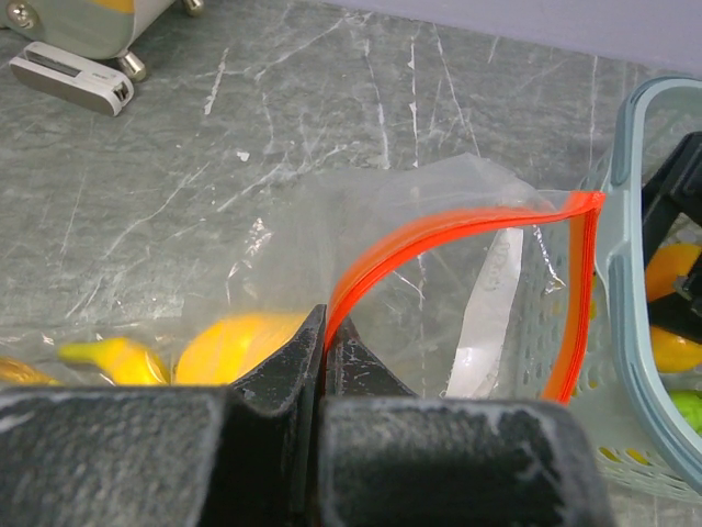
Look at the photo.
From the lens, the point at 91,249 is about 14 in away.
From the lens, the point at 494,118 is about 20 in away.
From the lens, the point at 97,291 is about 14 in away.
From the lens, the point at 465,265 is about 16 in away.
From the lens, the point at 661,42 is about 23 in away.
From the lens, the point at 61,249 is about 14 in away.
